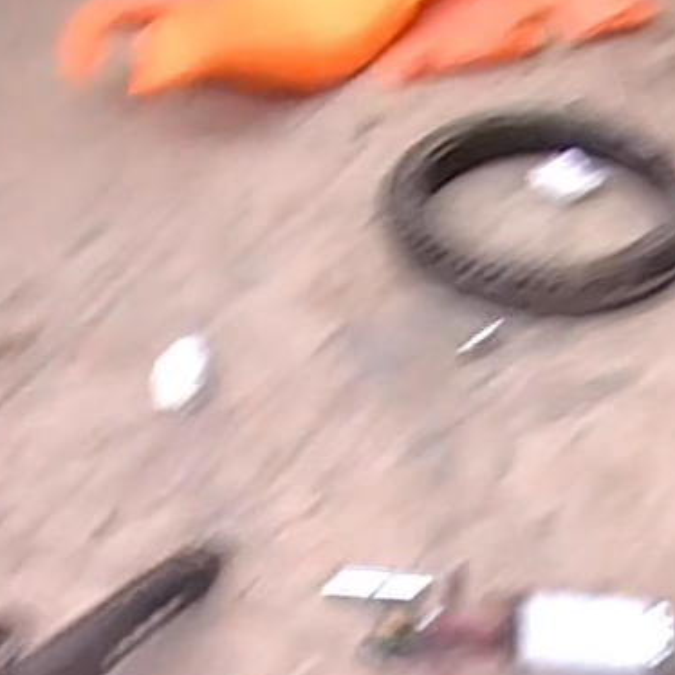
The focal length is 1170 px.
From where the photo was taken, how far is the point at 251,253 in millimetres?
1348

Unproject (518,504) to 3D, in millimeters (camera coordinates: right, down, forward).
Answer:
(168, 155, 1074)

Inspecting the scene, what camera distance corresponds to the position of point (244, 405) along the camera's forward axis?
3.827ft

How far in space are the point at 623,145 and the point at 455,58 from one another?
342 mm

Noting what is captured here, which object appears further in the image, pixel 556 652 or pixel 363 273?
pixel 363 273

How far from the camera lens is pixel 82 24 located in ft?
5.036

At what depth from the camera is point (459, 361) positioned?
1217 mm

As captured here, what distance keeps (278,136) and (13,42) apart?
60.6 cm

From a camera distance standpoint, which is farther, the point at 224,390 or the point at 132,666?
the point at 224,390

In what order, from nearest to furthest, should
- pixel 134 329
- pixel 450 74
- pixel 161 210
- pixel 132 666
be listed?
pixel 132 666, pixel 134 329, pixel 161 210, pixel 450 74

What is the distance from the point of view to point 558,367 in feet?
3.934

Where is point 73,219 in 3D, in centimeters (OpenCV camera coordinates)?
(-31.9, -14.2, 144.9)

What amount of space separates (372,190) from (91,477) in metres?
0.489

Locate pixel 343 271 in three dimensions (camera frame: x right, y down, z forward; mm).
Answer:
(8, -72, 1314)

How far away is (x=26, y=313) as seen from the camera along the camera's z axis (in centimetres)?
131.2

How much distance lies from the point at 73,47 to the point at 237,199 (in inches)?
12.15

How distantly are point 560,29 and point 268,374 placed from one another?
80.5 centimetres

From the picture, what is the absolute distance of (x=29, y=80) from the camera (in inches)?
71.91

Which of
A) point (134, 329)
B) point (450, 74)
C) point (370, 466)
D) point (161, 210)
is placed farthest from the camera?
point (450, 74)

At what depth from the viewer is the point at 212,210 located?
1419 mm

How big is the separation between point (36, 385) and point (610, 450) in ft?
1.922

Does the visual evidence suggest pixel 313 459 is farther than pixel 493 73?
No

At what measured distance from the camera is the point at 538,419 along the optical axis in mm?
1152
